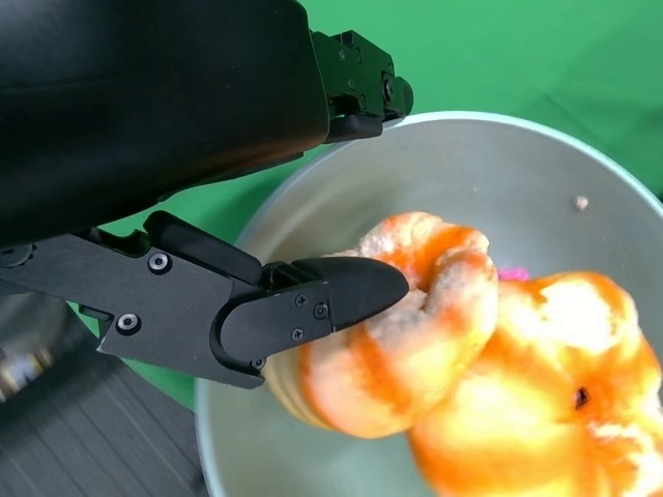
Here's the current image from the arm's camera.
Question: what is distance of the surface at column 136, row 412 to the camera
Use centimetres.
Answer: 106.8 centimetres

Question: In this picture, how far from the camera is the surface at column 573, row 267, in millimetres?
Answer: 233 millimetres

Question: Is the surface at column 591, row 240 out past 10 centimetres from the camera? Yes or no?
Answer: Yes

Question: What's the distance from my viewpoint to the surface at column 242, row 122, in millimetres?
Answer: 81 millimetres

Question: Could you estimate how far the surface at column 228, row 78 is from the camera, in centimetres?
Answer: 7.7 centimetres

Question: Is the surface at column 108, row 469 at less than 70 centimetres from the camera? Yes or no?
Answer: No

